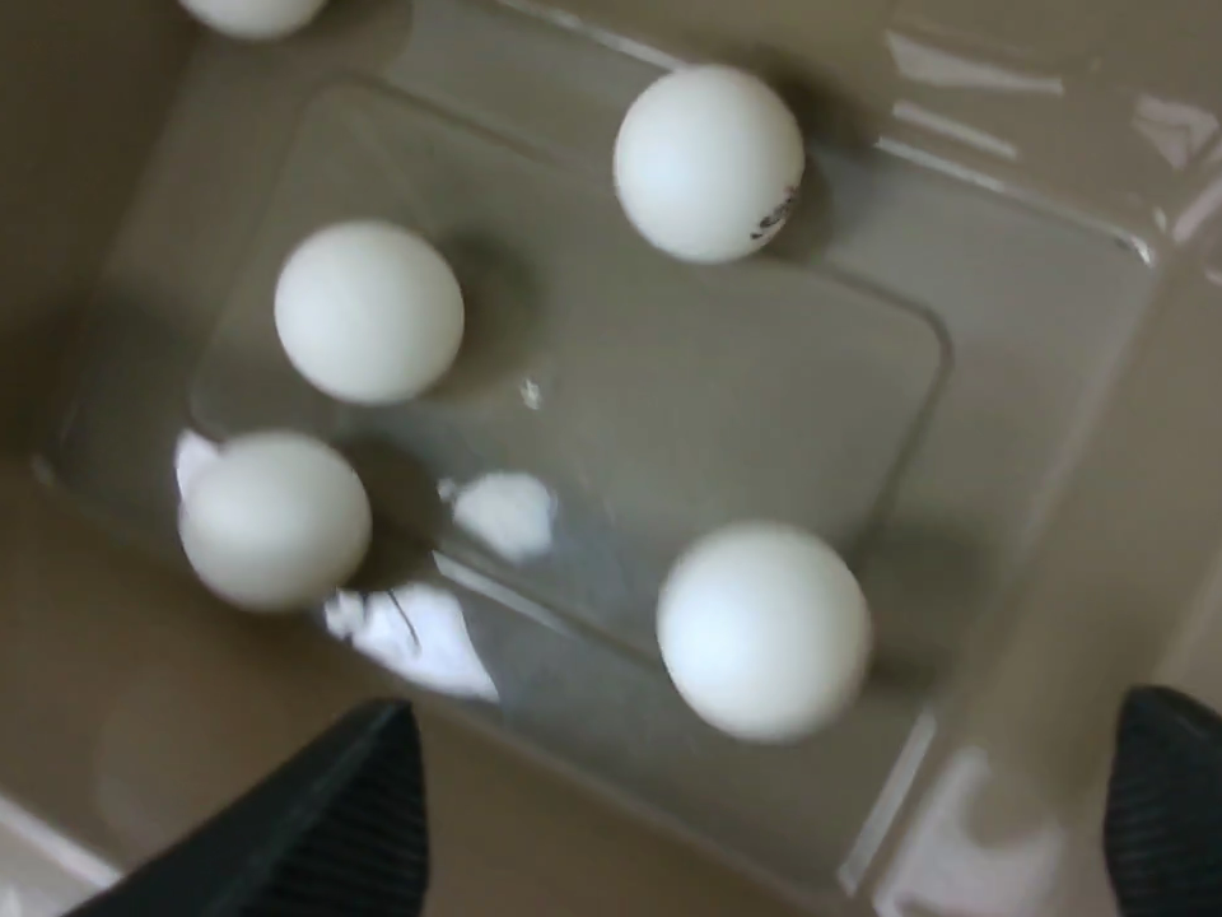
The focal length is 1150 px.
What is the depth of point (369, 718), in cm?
11.0
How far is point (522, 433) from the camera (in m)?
0.28
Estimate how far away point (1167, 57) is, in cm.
19.8
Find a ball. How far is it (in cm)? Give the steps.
Position in the image: (707, 148)
Endpoints: (664, 249), (751, 75)
Size in pixels = √((751 - 664)² + (249 - 75)²) = 195 px
Actual size ≈ 3.9 cm
Depth = focal length × actual size / size in pixels = 1150 × 3.9 / 195 = 23.0 cm
